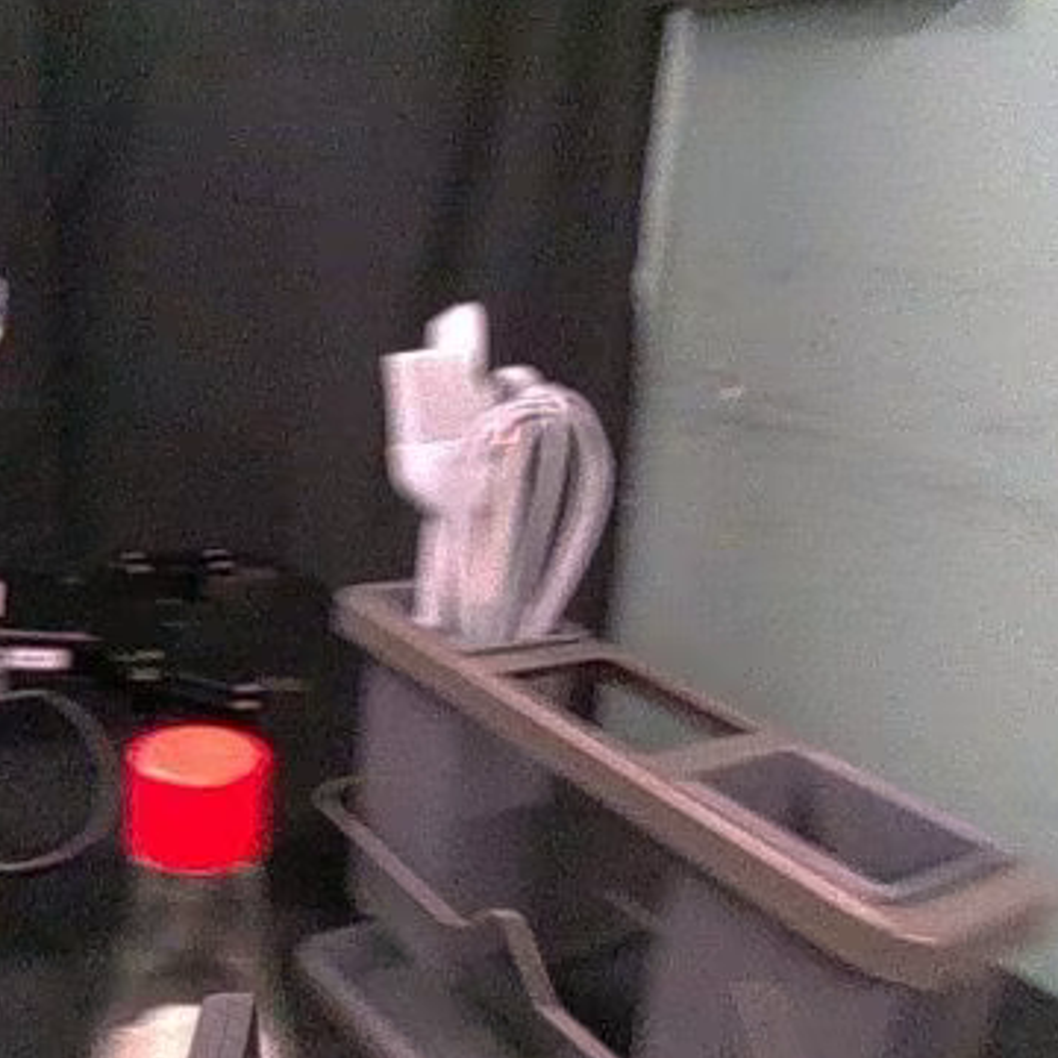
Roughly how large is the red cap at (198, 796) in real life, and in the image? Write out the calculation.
Real size: about 3.4 cm
Endpoints: (198, 724), (198, 871)
Size in the image = 871 - 724 = 147 px
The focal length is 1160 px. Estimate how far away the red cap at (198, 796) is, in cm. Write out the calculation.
Distance = focal length * real size / size in the image = 1160 * 3.4 / 147 = 26.8 cm
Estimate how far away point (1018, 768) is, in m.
0.794
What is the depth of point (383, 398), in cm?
99.0
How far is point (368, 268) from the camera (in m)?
0.946
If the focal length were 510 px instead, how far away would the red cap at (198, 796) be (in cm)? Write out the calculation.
Distance = focal length * real size / size in the image = 510 * 3.4 / 147 = 11.8 cm
